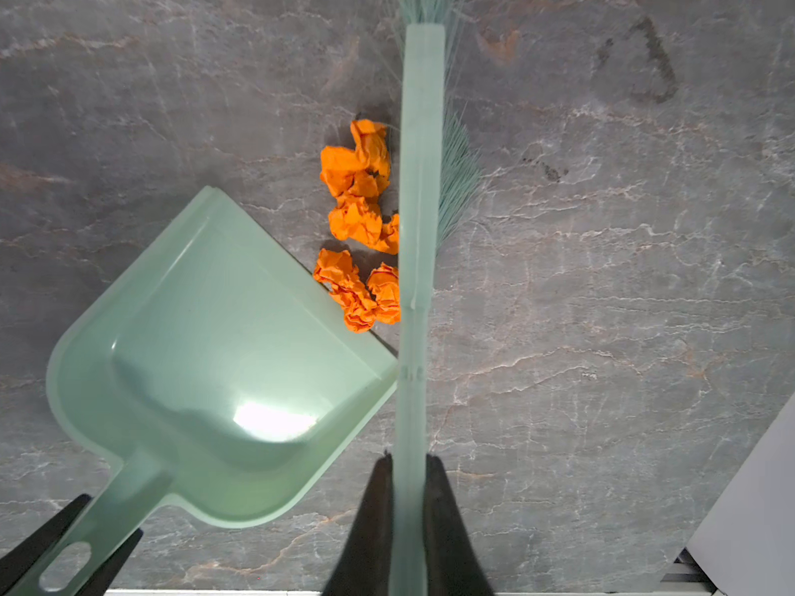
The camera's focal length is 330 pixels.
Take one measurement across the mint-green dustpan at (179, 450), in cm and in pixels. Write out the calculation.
Actual size ~ 13.5 cm
Edge pixels: (61, 337), (256, 524)
Size in the image = sqrt((256 - 61)**2 + (524 - 337)**2) = 270 px
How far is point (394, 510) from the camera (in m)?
0.07
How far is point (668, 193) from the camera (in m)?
0.20
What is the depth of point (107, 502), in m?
0.17
